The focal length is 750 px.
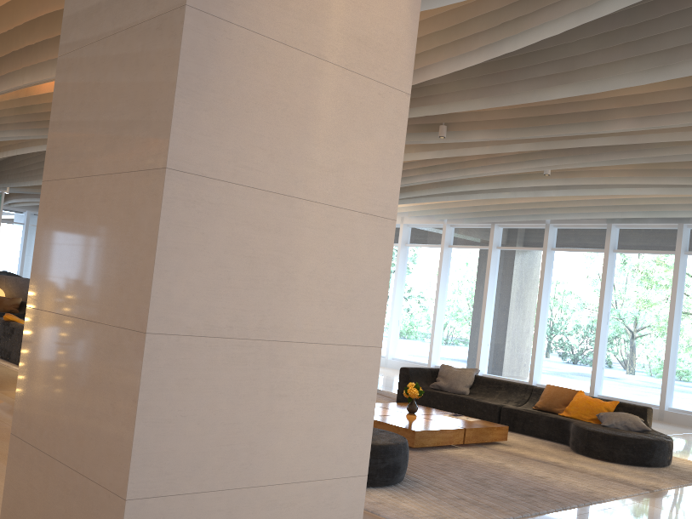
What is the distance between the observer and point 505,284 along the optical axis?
16085mm

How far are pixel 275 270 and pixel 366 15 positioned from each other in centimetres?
128

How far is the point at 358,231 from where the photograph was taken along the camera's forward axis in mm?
3540

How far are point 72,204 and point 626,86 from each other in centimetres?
470

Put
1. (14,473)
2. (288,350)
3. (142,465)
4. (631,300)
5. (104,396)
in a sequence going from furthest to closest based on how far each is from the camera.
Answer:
1. (631,300)
2. (14,473)
3. (288,350)
4. (104,396)
5. (142,465)

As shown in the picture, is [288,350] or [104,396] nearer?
[104,396]

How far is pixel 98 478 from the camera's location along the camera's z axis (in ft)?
9.81

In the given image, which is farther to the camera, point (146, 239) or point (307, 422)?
point (307, 422)

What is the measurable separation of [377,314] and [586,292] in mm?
11904

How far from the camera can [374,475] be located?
587cm

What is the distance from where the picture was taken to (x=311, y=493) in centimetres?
340

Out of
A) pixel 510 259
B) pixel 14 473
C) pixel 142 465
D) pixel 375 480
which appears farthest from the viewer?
pixel 510 259

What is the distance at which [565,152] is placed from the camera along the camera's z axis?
9.44 m

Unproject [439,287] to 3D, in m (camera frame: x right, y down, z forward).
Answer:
(2.14, 0.63, 17.17)

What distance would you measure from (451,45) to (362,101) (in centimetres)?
313

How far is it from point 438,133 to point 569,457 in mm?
3995

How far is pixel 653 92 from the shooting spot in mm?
7177

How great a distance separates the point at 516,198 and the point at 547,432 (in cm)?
640

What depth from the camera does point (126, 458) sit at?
2.84 meters

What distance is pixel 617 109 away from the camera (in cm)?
753

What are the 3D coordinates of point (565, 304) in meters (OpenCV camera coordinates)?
(4.39, 0.89, 14.94)

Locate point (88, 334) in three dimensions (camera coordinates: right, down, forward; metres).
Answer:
(-1.09, 0.32, 3.21)
